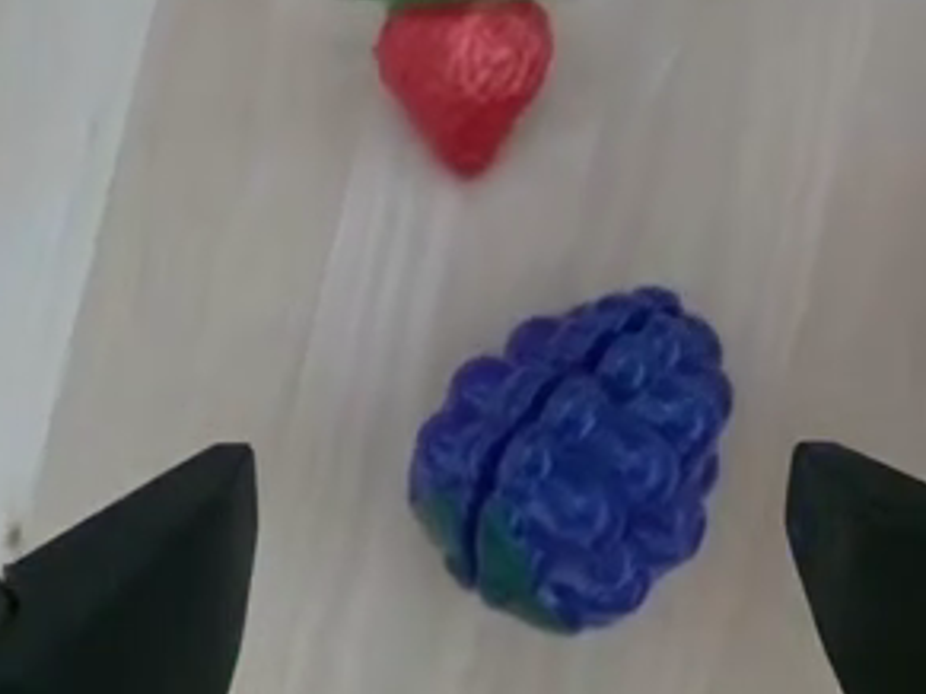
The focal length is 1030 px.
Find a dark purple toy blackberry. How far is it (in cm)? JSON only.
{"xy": [574, 460], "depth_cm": 16.0}
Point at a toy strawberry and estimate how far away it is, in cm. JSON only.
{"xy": [463, 55], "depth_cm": 17.7}
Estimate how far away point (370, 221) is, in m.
0.205
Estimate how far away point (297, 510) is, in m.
0.204
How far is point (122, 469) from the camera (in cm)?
20.6
